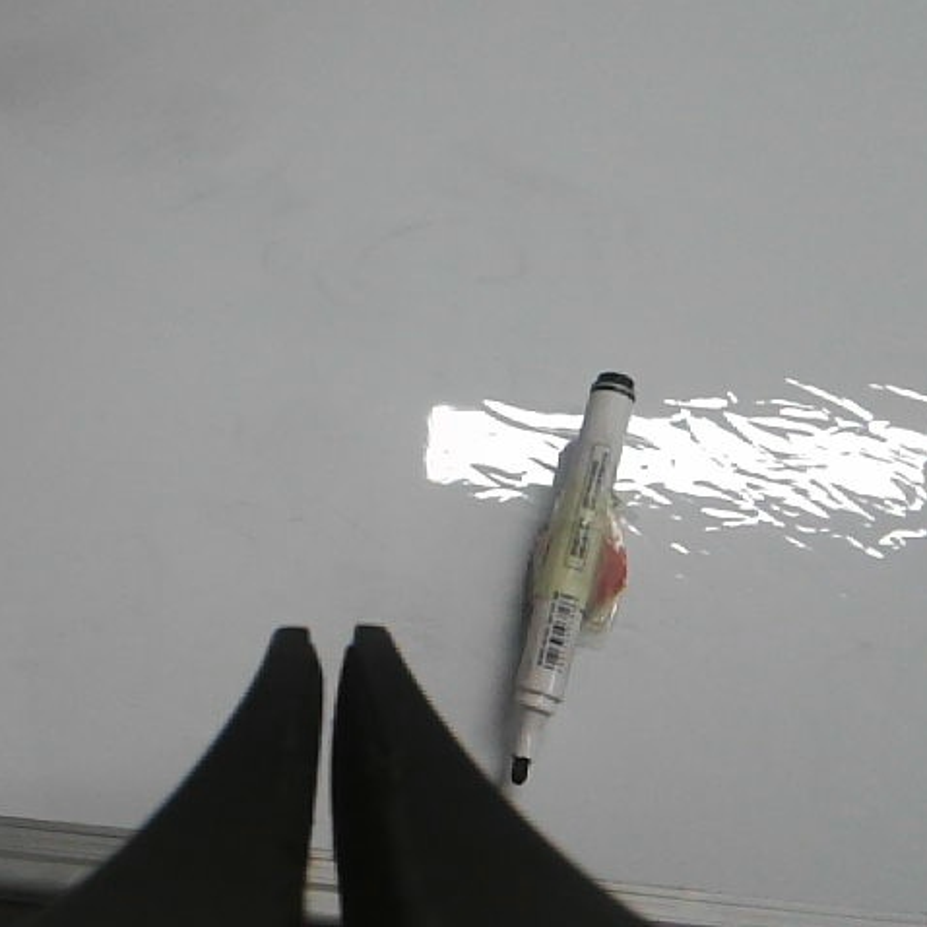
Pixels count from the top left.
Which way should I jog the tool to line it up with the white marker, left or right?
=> right
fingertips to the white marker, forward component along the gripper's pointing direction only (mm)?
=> 174 mm
